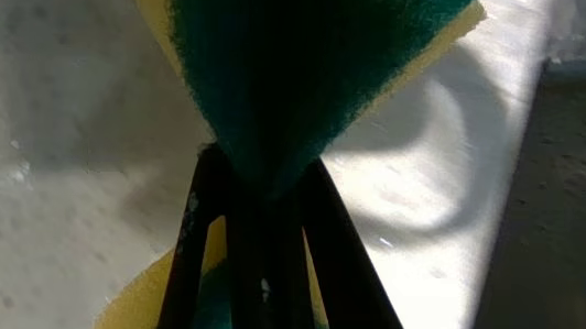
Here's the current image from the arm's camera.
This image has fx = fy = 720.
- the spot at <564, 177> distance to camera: 35.1 cm.
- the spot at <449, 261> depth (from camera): 18.7 cm.
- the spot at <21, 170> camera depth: 14.4 cm.
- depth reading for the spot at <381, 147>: 16.2 cm.
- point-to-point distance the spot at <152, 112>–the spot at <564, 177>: 25.7 cm.
